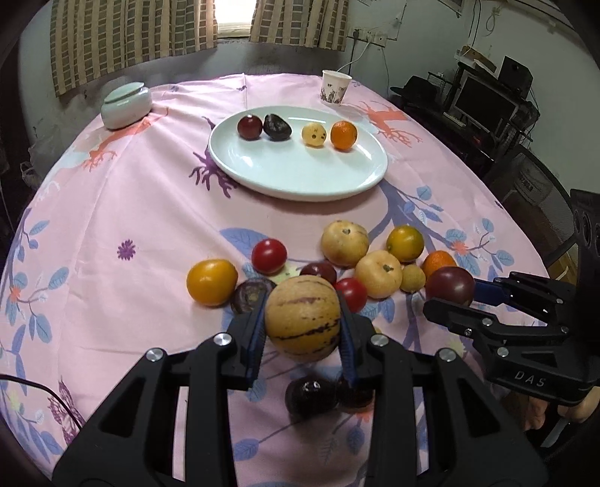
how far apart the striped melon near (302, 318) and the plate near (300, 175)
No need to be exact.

23cm.

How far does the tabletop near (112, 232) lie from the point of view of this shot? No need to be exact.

20cm.

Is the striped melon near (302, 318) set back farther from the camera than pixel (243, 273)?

No.

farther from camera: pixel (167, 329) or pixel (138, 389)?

Pixel (167, 329).

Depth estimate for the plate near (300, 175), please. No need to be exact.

29cm.

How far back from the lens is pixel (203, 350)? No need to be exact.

7cm.

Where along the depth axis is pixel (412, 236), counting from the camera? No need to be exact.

21cm.

